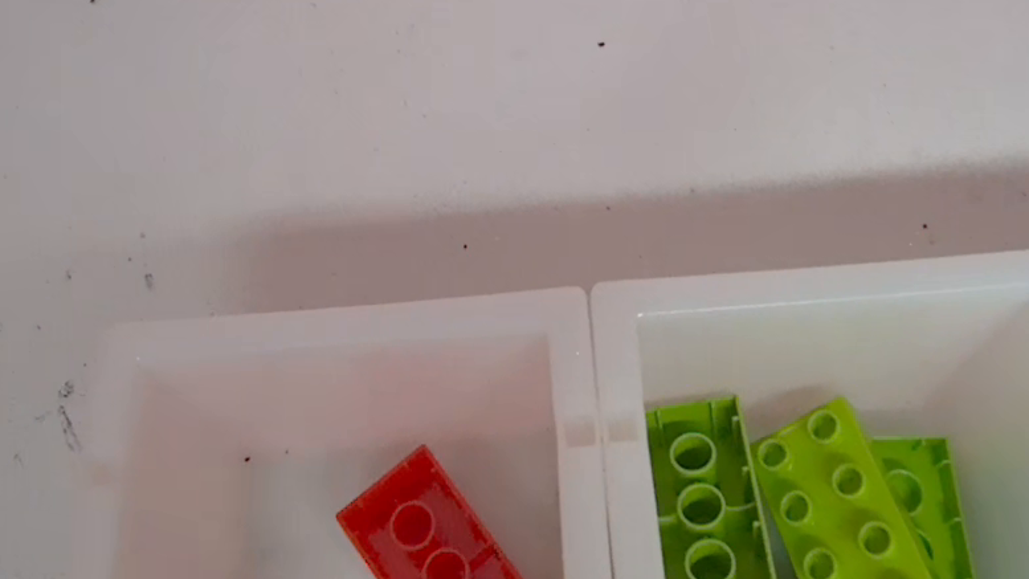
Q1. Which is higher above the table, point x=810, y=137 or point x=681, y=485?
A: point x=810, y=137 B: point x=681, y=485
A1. B

